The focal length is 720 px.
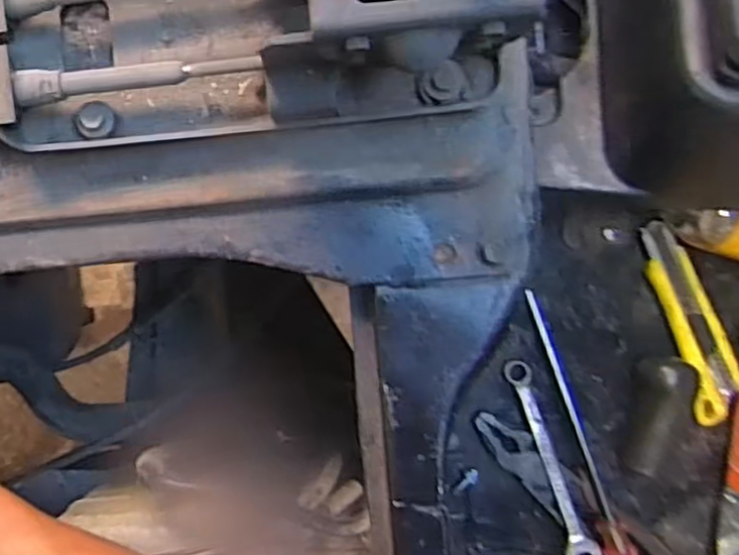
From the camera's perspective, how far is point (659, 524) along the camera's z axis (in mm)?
616

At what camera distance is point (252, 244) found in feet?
1.16

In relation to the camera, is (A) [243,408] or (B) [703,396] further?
(A) [243,408]

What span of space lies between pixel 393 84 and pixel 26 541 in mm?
295

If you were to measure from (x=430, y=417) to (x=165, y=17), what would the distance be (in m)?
0.23

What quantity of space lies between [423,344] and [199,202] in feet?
0.42

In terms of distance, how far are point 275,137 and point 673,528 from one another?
18.29 inches

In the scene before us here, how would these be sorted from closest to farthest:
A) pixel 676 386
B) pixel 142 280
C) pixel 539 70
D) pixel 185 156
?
pixel 185 156, pixel 539 70, pixel 676 386, pixel 142 280

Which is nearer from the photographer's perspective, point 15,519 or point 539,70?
point 15,519

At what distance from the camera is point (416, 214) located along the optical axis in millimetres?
357

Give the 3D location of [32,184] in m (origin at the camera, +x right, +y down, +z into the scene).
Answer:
(-0.168, -0.046, 0.334)

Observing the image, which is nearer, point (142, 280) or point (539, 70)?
point (539, 70)

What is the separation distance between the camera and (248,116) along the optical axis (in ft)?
1.09

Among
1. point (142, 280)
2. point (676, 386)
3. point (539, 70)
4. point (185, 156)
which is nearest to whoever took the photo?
point (185, 156)

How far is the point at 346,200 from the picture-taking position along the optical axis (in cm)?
35.6

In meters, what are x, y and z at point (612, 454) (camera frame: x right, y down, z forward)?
(0.177, 0.132, 0.602)

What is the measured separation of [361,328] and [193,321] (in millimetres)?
332

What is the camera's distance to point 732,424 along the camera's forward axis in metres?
0.60

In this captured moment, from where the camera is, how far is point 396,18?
249 mm

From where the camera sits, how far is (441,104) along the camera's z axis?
334 mm

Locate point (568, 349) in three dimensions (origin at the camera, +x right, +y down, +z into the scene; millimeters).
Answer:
(145, 53, 595)

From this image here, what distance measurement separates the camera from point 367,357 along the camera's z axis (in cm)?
37.4

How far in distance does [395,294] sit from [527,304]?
23.9 centimetres
